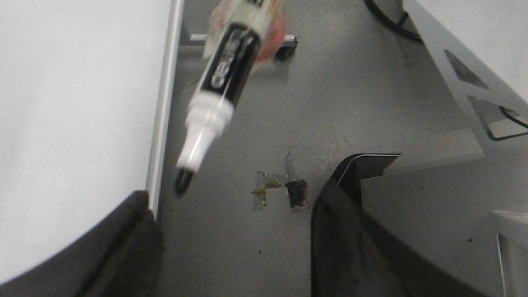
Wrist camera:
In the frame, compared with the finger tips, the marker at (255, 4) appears higher.
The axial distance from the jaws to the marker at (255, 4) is 6.3 centimeters.
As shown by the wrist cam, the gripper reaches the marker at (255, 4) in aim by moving up.
